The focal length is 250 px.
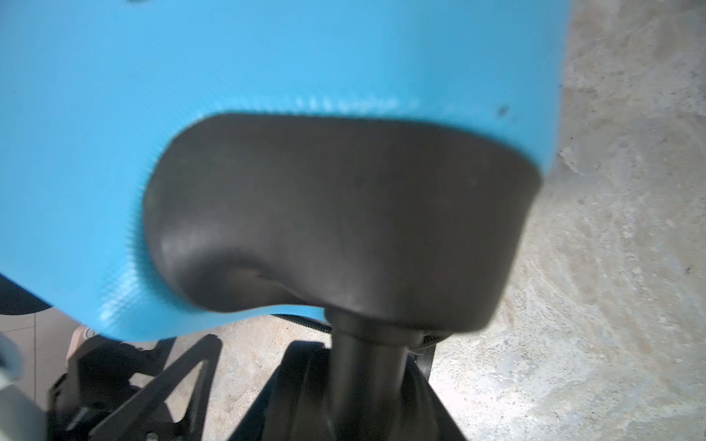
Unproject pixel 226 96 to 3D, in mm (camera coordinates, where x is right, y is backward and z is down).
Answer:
(-19, -41, -22)

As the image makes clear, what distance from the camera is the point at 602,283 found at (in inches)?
7.50

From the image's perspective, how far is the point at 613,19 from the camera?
19.3 centimetres

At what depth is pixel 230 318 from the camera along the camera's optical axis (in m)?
0.070

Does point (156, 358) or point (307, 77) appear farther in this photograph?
point (156, 358)

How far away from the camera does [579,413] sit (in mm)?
194

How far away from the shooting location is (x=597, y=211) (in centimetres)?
19.3

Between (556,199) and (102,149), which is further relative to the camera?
(556,199)

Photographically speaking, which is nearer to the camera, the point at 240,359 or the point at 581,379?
the point at 581,379

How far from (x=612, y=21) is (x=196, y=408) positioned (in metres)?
0.431

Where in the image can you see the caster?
[363, 351]

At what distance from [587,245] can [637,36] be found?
150mm

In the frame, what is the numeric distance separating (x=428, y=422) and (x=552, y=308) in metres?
0.210

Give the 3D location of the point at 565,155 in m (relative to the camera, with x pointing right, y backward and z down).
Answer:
(0.184, -0.201, -0.062)

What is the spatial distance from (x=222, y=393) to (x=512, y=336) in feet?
1.179

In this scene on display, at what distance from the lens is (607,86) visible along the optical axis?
0.193 meters

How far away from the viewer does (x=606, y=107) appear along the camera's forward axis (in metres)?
0.193

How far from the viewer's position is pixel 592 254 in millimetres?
193
